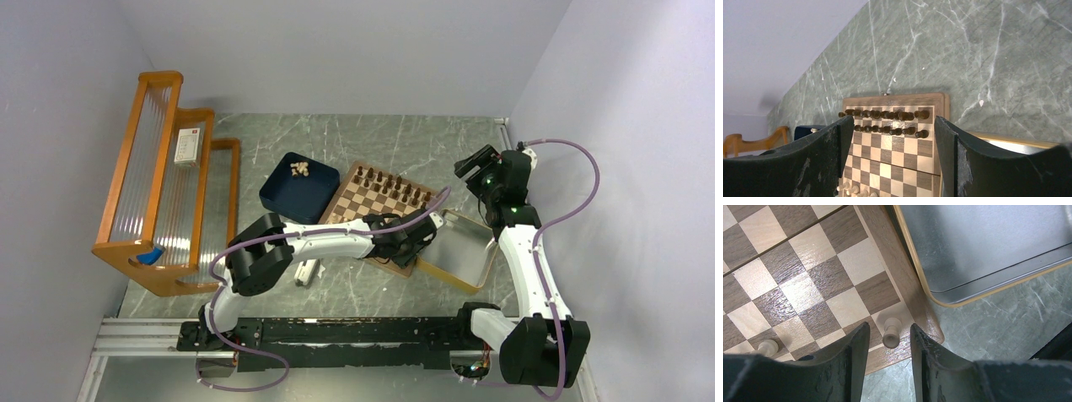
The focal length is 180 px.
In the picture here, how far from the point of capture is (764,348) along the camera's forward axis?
16.3 centimetres

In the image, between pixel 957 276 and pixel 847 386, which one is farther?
pixel 957 276

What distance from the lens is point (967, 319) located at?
0.614ft

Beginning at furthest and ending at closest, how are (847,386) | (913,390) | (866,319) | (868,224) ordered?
(913,390) > (866,319) > (868,224) > (847,386)

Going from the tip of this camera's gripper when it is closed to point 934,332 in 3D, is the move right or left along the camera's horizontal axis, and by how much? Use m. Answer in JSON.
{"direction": "right", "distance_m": 0.042}

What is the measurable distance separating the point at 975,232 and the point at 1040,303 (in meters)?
0.101

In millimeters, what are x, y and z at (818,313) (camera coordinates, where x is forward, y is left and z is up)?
(163, 72, -8)

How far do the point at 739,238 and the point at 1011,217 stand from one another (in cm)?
23.5

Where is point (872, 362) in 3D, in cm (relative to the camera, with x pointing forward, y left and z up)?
(17.6, 2.4, -5.8)

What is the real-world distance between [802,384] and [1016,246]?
193mm

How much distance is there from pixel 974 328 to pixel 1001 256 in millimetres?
76

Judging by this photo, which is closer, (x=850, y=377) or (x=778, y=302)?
(x=850, y=377)

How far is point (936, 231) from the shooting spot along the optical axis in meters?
0.161

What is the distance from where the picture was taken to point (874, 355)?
174mm

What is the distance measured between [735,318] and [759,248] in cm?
7.3

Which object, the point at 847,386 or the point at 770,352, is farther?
the point at 770,352

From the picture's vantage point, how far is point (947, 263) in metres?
0.168

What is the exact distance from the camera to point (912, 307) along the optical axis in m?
0.159

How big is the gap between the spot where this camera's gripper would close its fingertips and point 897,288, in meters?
0.033

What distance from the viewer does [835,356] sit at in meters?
0.077

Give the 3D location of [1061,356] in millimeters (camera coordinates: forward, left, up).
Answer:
(189, -177, -56)

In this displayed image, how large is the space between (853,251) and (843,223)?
0.074ft

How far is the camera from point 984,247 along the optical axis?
0.163 meters

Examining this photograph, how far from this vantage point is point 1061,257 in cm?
14.3

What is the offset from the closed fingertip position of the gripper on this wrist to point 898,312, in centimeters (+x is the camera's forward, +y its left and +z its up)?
(1.1, -0.7, 1.0)

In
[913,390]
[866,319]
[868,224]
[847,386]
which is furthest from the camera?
[913,390]

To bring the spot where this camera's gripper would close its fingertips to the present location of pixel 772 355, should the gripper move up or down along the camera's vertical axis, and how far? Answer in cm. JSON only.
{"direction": "down", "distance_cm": 3.3}
